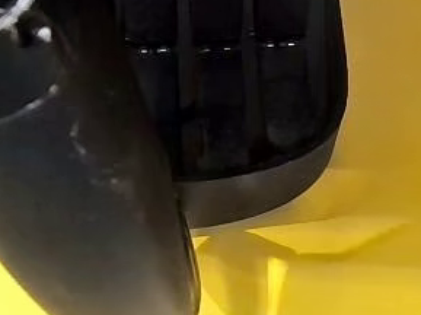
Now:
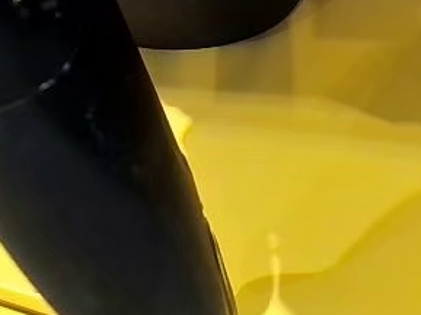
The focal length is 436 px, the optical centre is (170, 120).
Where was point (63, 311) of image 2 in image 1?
on the gripper
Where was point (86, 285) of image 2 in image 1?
on the gripper
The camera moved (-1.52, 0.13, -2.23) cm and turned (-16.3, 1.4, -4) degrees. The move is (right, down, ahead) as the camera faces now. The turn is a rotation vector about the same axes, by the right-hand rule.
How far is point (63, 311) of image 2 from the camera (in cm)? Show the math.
In image 1: it moves with the camera, so can't triangulate
Estimated depth ≈ 8.3 cm
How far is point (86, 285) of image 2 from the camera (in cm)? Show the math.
In image 1: it moves with the camera, so can't triangulate
Estimated depth ≈ 7.8 cm
